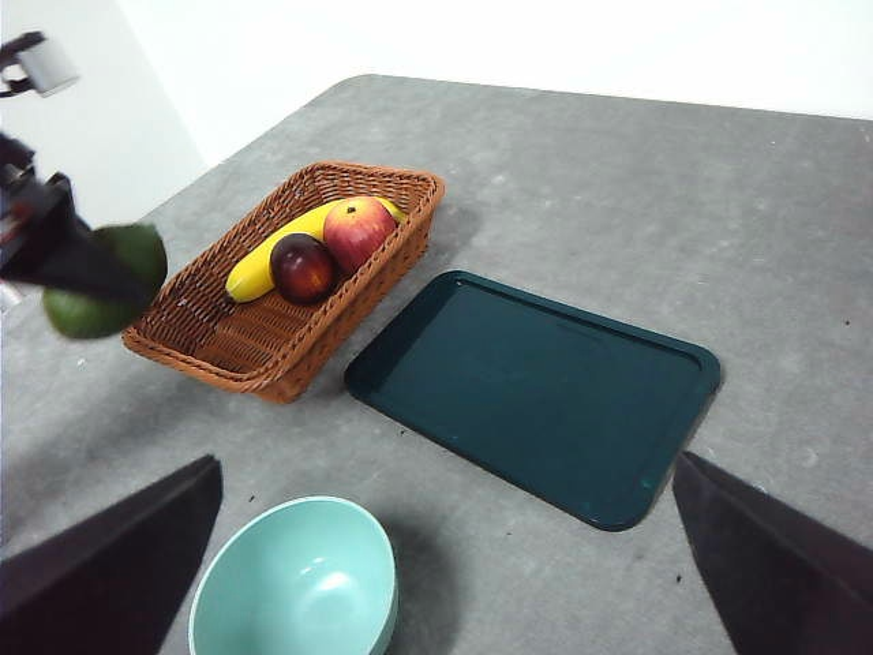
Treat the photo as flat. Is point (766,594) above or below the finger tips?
Below.
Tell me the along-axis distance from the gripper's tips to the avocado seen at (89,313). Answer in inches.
10.9in.
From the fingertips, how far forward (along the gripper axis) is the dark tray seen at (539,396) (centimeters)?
31.7cm.
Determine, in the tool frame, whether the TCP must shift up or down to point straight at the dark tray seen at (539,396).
Down.
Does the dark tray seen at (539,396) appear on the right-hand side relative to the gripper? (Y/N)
Y.
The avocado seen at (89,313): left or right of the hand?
Left.
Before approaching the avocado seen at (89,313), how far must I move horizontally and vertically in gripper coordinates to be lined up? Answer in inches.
9.2in to the left and 2.6in down.
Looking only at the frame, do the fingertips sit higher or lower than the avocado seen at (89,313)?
Lower.
